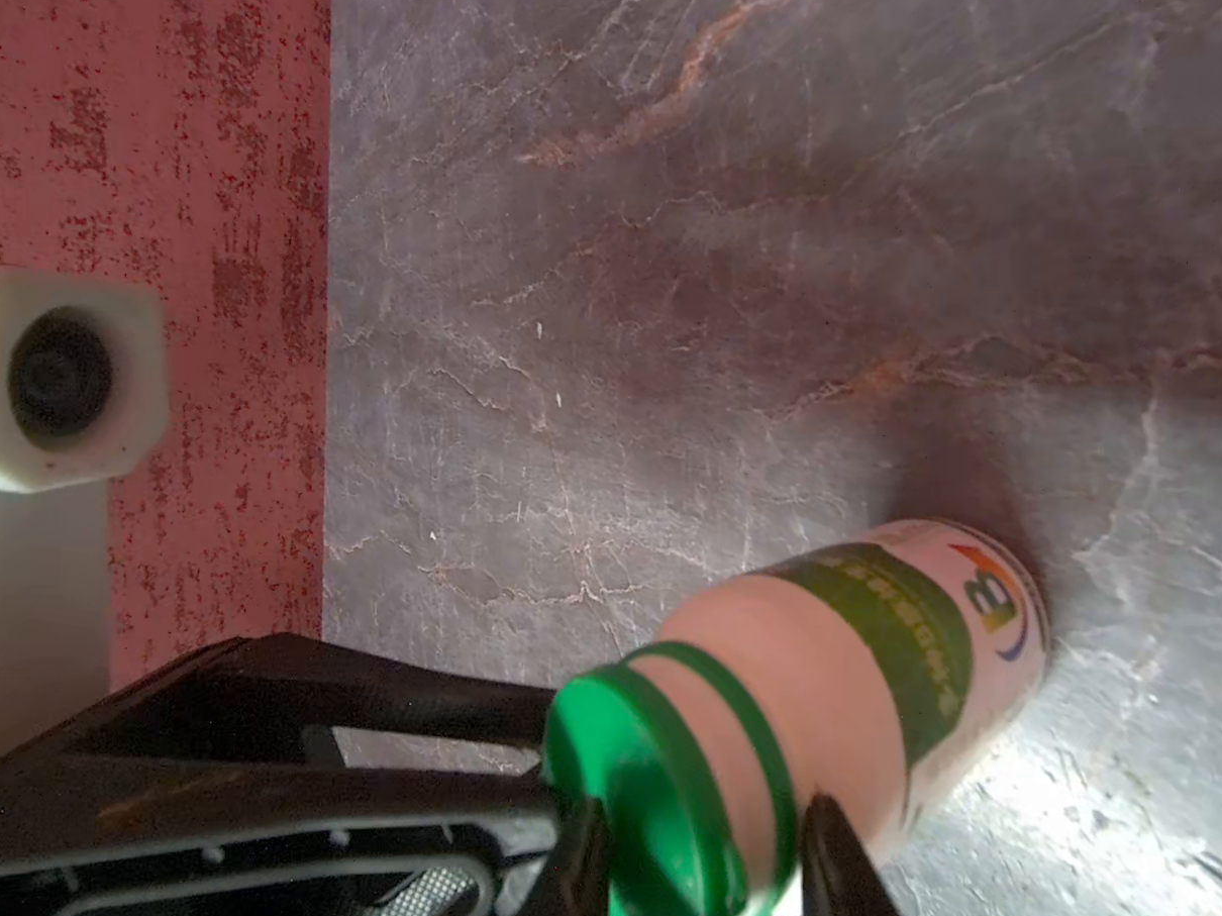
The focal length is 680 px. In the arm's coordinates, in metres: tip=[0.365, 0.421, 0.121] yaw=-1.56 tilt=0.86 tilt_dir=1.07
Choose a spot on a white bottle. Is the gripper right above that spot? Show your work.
White bottle: at (840, 675)
Where the gripper would land: (690, 843)
Offset right in the image ~ 0.004 m
Offset up in the image ~ 0.016 m
Image right, in the arm's axes = (cos(yaw), sin(yaw)) = (cos(-1.56), sin(-1.56)) = (0.011, -1.000)
Image up, in the arm's axes = (-sin(yaw), cos(yaw)) = (1.000, 0.011)
Move = offset right * image right + offset up * image up = 0.004 * (0.011, -1.000) + 0.016 * (1.000, 0.011) = (0.016, -0.004) m
Target = tip + move = (0.365, 0.421) + (0.016, -0.004) = (0.381, 0.417) m
Distance to move = sqrt(0.016**2 + (-0.004)**2) = 0.016 m
Lined up (within 0.02 m)? 0.016 < 0.02, so yes
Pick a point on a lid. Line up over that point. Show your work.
Lid: at (618, 754)
Where the gripper would land: (690, 843)
Offset right in the image ~ -0.009 m
Offset up in the image ~ 0.011 m
Image right, in the arm's axes = (cos(yaw), sin(yaw)) = (cos(-1.56), sin(-1.56)) = (0.011, -1.000)
Image up, in the arm's axes = (-sin(yaw), cos(yaw)) = (1.000, 0.011)
Move = offset right * image right + offset up * image up = -0.009 * (0.011, -1.000) + 0.011 * (1.000, 0.011) = (0.011, 0.009) m
Target = tip + move = (0.365, 0.421) + (0.011, 0.009) = (0.376, 0.430) m
Distance to move = sqrt(0.011**2 + 0.009**2) = 0.014 m
Lined up already (within 0.02 m)? 0.014 < 0.02, so yes
